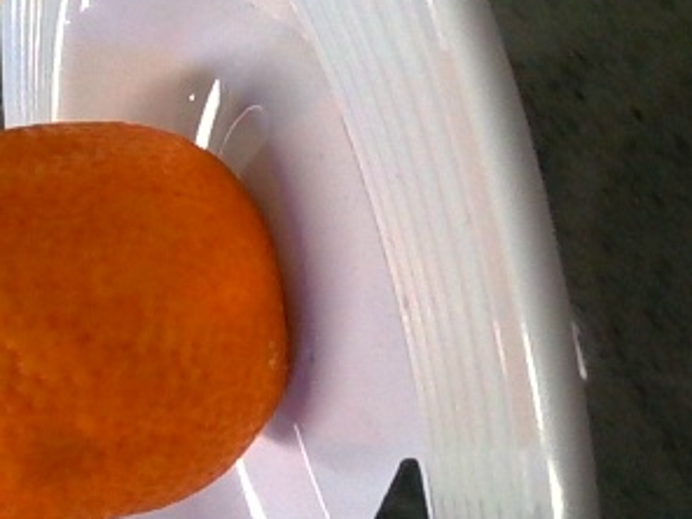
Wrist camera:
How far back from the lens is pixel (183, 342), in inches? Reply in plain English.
Pixel (183, 342) is at a depth of 6 in.
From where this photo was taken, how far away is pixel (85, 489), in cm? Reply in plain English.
In this image, the depth of pixel (85, 489) is roughly 14 cm.
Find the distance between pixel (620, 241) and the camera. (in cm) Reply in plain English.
Measured from the camera, pixel (620, 241) is 18 cm away.
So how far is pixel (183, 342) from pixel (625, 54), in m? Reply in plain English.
The segment joining pixel (183, 342) and pixel (625, 54) has a length of 0.10 m.
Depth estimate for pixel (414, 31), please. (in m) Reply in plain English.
Pixel (414, 31) has a depth from the camera of 0.07 m.
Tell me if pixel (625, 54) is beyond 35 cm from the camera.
nope
